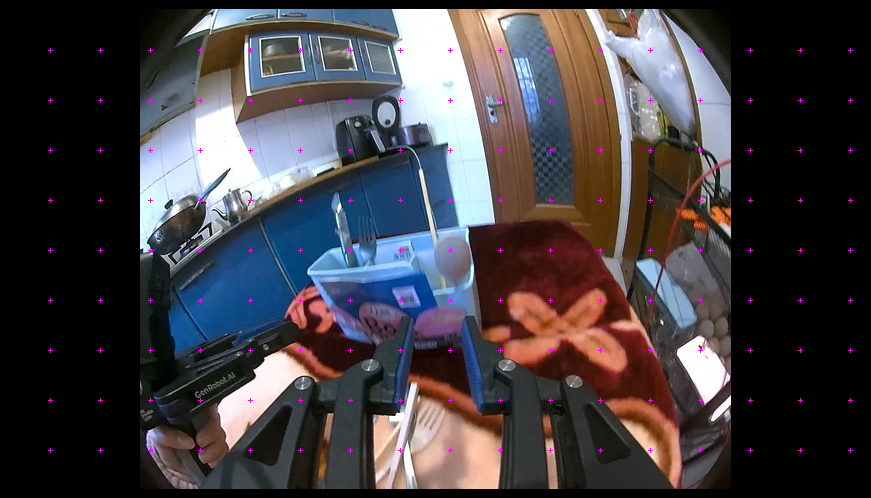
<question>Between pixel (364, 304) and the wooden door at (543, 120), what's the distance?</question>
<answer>1347 millimetres</answer>
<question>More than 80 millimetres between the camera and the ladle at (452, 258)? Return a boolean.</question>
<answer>true</answer>
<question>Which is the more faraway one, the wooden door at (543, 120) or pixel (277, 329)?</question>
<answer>the wooden door at (543, 120)</answer>
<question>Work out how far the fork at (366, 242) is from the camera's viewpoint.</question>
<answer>267 millimetres</answer>
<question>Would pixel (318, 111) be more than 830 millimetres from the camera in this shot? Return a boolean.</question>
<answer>true</answer>
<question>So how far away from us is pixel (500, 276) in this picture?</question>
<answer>334 millimetres</answer>
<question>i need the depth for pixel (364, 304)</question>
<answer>215 millimetres</answer>
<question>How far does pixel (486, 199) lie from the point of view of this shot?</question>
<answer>1484 millimetres</answer>
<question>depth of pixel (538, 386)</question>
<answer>69 millimetres</answer>
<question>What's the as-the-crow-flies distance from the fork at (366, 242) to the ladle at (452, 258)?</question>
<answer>141 millimetres</answer>
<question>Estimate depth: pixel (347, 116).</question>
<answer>1228 millimetres</answer>
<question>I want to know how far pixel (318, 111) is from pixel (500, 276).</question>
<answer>1483 millimetres</answer>
